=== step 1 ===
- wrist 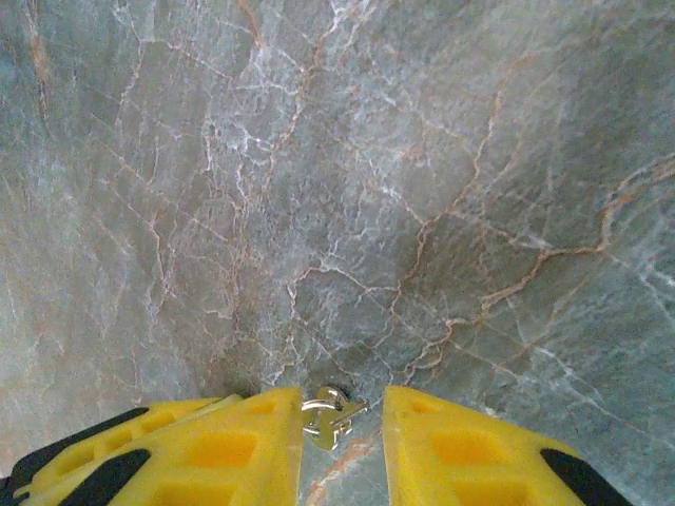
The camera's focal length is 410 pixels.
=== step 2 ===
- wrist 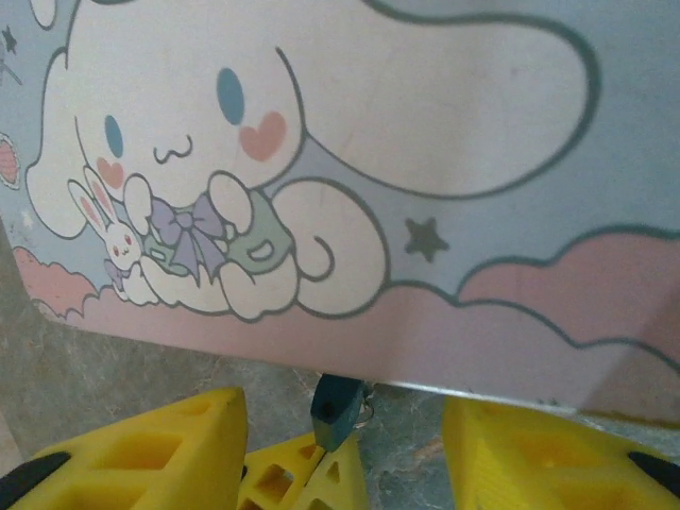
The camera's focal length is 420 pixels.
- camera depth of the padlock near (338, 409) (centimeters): 11.9
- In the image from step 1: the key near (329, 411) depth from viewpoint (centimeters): 11.9
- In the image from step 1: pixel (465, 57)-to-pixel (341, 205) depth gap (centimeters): 2.4
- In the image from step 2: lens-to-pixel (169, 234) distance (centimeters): 8.2
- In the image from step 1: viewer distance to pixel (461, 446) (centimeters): 6.8
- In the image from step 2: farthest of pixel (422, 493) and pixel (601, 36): pixel (422, 493)
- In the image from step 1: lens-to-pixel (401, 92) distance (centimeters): 7.8
